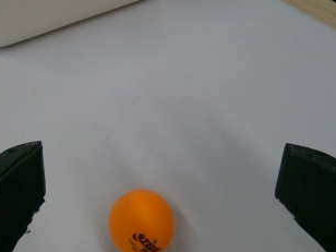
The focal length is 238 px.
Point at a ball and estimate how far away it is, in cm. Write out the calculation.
Position in the image: (141, 224)
Opposite edges: (108, 224), (174, 224)
Size in the image = 174 - 108 = 66 px
Physical size ~ 3.7 cm
Depth = focal length * physical size / size in the image = 238 * 3.7 / 66 = 13.3 cm
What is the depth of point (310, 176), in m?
0.07
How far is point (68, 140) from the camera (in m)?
0.20
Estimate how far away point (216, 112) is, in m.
0.21
